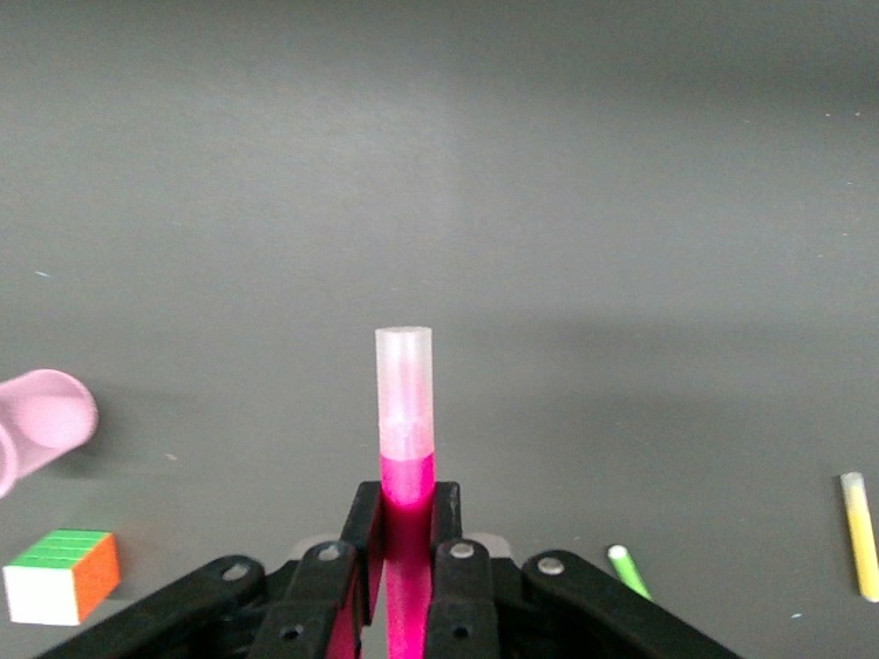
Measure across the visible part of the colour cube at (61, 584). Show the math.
Actual size ≈ 8.8 cm
Edges: (61, 530), (61, 625)
Apparent size = 625 − 530 = 95 px
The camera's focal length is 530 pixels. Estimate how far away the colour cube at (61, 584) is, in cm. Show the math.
Depth = focal length × actual size / apparent size = 530 × 8.8 / 95 = 49.1 cm
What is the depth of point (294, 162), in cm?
44.7
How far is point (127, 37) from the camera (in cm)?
43.2
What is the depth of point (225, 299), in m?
0.478
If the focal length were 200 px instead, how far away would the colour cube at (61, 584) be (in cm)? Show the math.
Depth = focal length × actual size / apparent size = 200 × 8.8 / 95 = 18.5 cm
